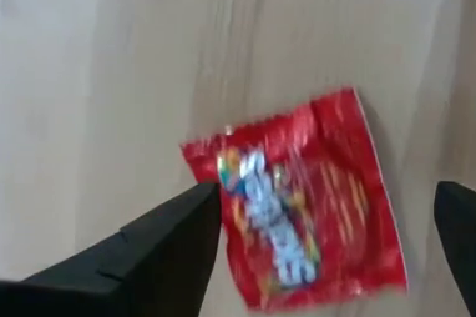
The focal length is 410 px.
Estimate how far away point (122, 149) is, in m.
0.173
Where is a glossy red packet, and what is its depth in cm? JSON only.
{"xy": [300, 197], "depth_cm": 15.8}
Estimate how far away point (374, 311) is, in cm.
17.1
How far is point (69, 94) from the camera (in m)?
0.172
